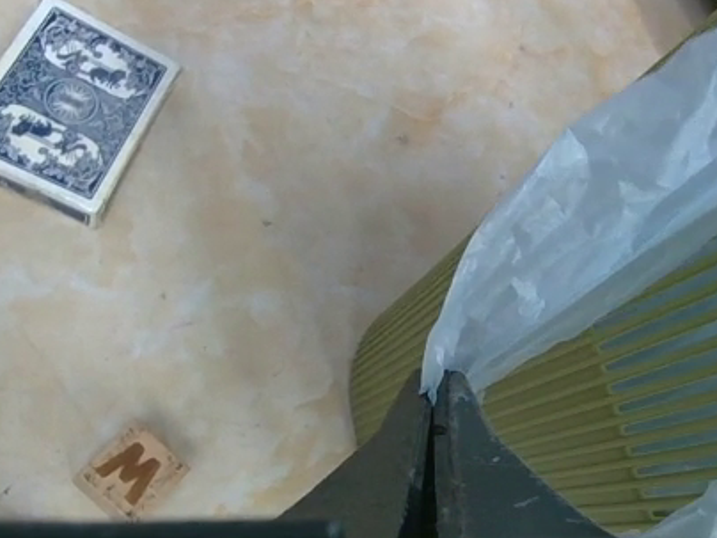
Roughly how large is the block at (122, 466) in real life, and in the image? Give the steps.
Actual size ~ 2.8 cm
Endpoints: (105, 449), (156, 500)
Size in the image = sqrt((156 - 105)**2 + (500 - 449)**2) = 72 px
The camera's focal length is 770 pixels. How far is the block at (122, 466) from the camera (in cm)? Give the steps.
Depth = focal length * actual size / size in the image = 770 * 2.8 / 72 = 29.9 cm
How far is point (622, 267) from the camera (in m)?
0.145
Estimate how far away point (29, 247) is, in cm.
32.8
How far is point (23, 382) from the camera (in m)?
0.312
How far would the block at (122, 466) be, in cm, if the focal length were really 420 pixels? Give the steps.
Depth = focal length * actual size / size in the image = 420 * 2.8 / 72 = 16.3 cm
